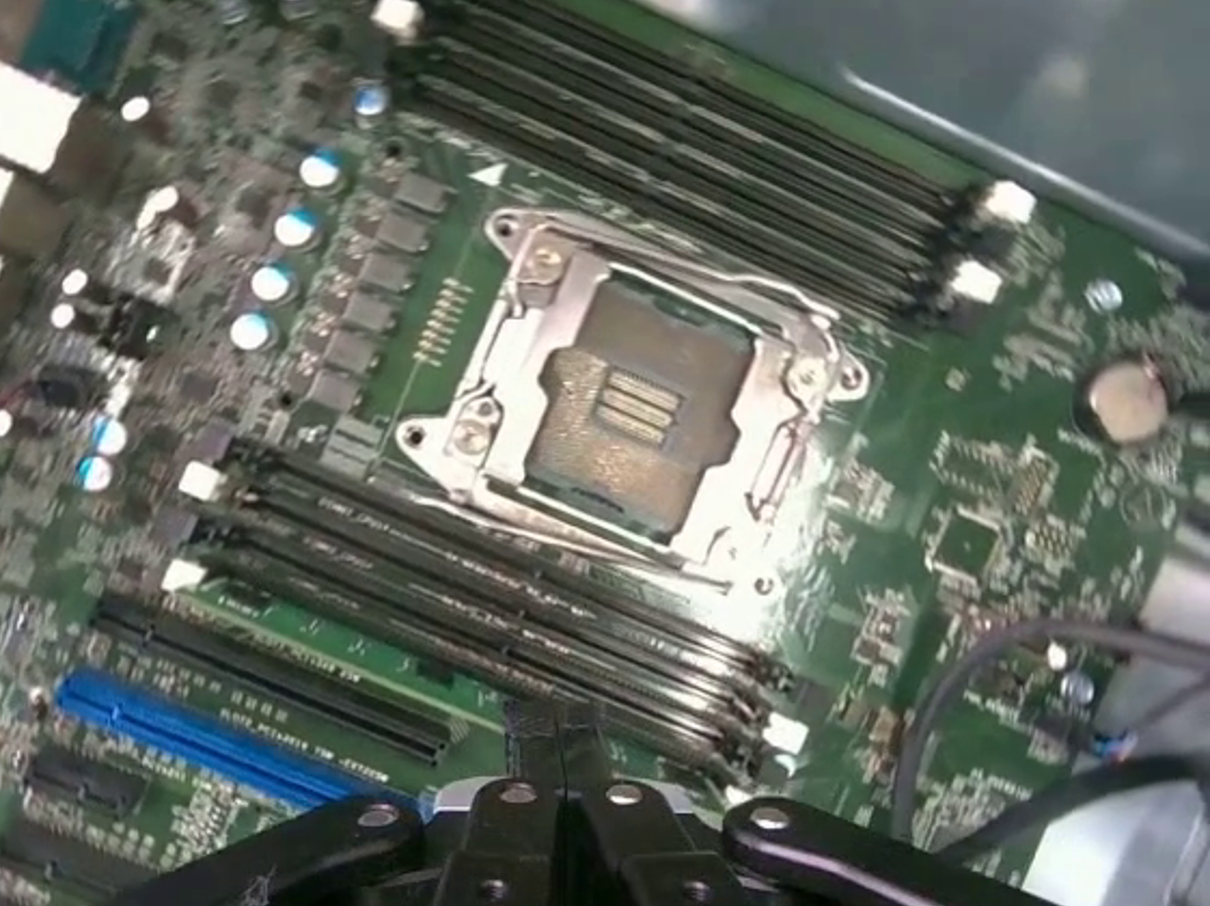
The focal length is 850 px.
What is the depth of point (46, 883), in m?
0.209
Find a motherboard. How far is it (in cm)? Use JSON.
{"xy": [456, 344], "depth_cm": 21.0}
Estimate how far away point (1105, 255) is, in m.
0.217
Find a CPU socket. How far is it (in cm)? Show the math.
Pixel: (645, 387)
Endpoints: (474, 350), (802, 459)
Size in the image = √((802 - 474)² + (459 - 350)²) = 346 px
Actual size ≈ 8.5 cm
Depth = focal length · actual size / size in the image = 850 · 8.5 / 346 = 20.9 cm
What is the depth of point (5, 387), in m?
0.205
